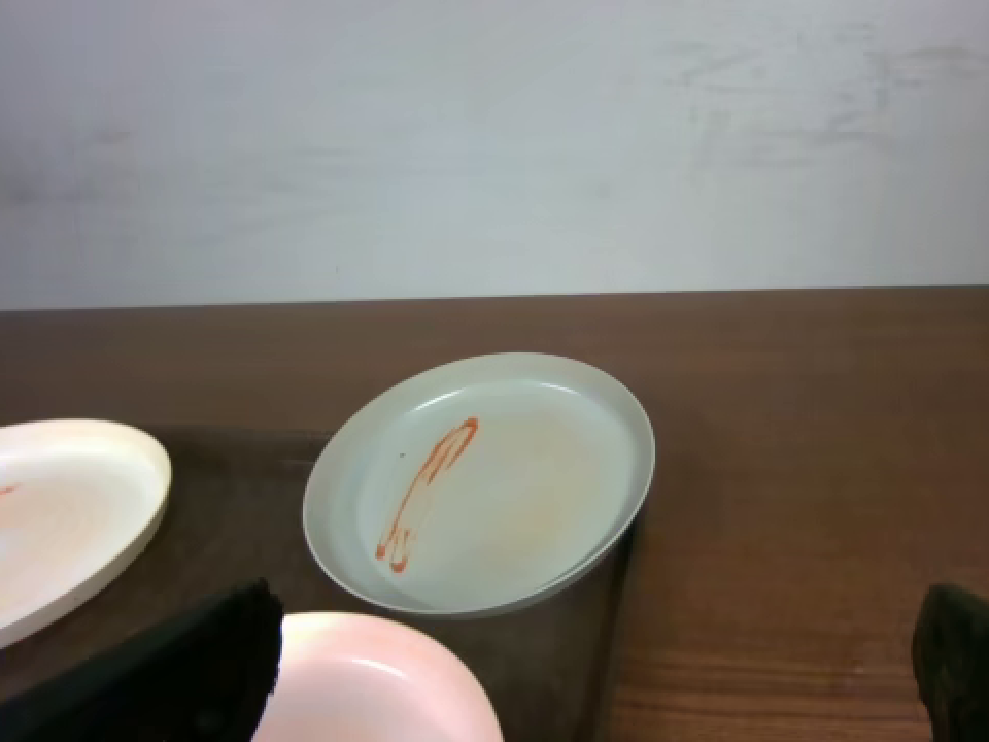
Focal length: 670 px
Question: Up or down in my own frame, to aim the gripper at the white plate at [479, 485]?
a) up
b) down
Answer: b

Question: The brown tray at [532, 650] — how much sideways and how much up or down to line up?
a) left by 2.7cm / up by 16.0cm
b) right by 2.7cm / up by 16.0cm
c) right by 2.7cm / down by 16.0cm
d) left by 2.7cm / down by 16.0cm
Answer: d

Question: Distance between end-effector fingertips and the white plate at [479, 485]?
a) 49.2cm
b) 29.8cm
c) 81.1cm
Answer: b

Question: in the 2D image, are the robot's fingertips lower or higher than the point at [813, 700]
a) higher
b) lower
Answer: a

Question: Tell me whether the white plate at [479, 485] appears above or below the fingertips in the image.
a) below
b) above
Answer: b

